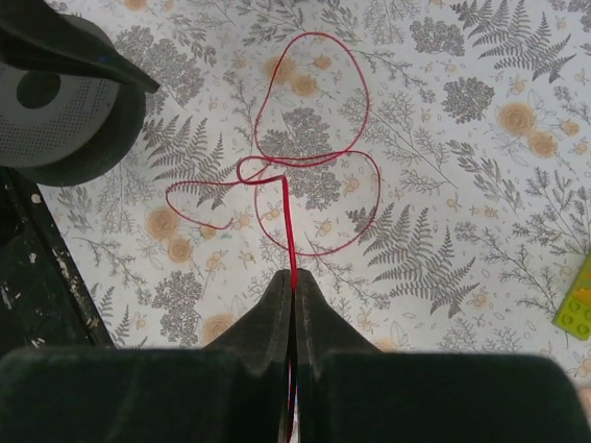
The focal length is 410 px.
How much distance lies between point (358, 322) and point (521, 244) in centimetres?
19.3

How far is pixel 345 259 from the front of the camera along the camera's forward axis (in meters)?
0.448

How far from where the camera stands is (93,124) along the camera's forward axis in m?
0.449

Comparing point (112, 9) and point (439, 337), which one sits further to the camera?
point (112, 9)

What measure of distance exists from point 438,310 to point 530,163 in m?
0.195

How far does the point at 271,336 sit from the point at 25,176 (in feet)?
1.821

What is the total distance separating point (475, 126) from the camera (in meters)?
0.469

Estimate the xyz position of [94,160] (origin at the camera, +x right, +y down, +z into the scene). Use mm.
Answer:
(-250, -76, 509)

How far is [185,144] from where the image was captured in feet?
1.658

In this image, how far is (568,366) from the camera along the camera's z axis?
1.299 ft

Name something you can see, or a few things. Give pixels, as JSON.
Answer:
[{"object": "cable", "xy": [314, 158]}]

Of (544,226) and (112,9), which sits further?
(112,9)

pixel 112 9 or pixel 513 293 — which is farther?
pixel 112 9

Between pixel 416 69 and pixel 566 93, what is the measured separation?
0.172 metres

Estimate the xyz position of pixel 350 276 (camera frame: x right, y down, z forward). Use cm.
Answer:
(6.0, 6.0, 44.2)

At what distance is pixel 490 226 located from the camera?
43.9 centimetres

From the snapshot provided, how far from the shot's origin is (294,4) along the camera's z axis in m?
0.539

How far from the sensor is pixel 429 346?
16.34 inches
